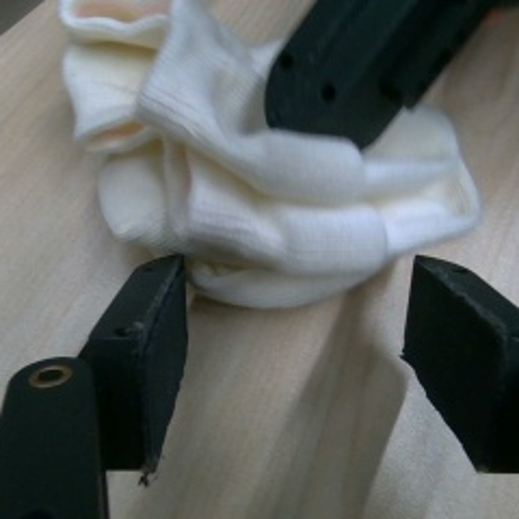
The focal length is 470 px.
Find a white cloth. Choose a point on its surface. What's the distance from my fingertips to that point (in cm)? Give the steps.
Where the fingertips would meet: pixel (297, 290), depth: about 11.4 cm
White cloth: pixel (290, 210), depth: about 8.5 cm
Ahead = object depth - fingertip depth = 8.5 - 11.4 = -2.9 cm
Right of the fingertips: about -0.4 cm
Down from the fingertips: about -1.6 cm
Straight-line distance = sqrt(ahead^2 + right^2 + down^2) = sqrt((-2.9)^2 + (-0.4)^2 + (-1.6)^2) = 3.3 cm
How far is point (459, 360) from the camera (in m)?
0.08
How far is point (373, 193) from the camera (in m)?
0.09
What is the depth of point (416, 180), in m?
0.09
